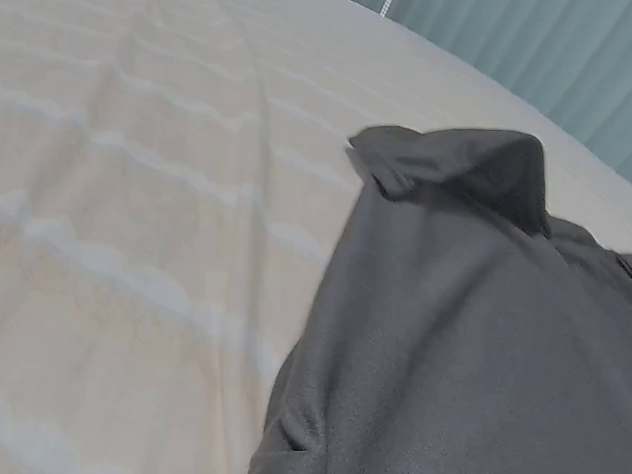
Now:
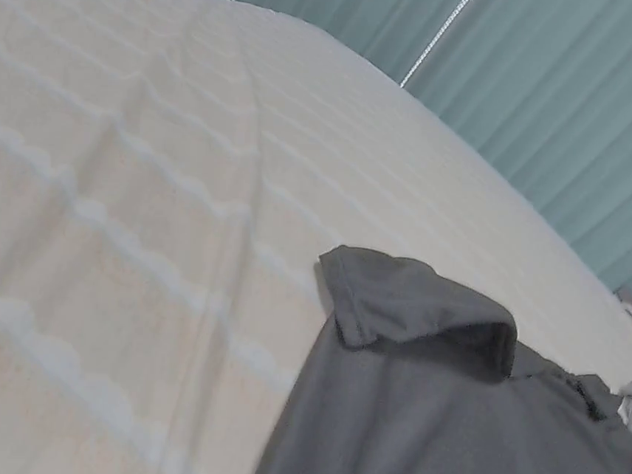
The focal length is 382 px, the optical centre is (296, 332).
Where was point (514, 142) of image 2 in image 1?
[508, 52]
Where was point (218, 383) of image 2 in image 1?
[265, 262]
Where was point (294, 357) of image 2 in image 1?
[333, 236]
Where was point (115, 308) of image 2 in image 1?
[150, 211]
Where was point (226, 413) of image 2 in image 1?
[278, 286]
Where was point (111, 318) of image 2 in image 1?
[147, 219]
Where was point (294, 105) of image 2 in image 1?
[280, 36]
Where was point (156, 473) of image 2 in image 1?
[218, 346]
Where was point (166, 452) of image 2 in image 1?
[225, 325]
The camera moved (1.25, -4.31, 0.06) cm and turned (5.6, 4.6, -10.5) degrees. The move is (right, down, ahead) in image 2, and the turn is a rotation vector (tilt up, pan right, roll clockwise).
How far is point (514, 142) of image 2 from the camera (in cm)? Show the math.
Match in image 1: (508, 52)
Lens distortion: too large to triangulate
Depth by eye ~ 130.4 cm
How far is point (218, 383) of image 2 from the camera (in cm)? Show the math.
Match in image 1: (265, 262)
Lens distortion: small
Corrected for the turn = (265, 262) rotated by (-5.6, -4.6, 10.5) degrees = (245, 292)
Parallax in y = 292 - 383 = -91 px
Pixels from centre = 292 - 332 = -40 px
Depth = (focal length * move down - pixels from centre * move ahead) / parallax = (382 * (-4.31) - (-40) * 0.06) / (-91) = (-1646.42 - (-2.4)) / (-91) = -1644.02 / (-91) = 18.1 cm
